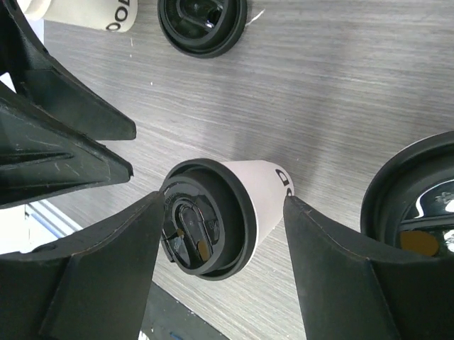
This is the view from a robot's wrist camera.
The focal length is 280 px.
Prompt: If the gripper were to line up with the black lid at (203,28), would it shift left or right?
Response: left

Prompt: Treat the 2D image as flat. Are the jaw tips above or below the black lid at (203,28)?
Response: below

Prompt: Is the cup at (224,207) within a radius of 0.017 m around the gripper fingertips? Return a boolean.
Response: false

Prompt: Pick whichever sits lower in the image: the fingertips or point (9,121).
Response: the fingertips

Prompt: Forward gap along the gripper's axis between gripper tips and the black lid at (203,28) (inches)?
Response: ~7.6 in

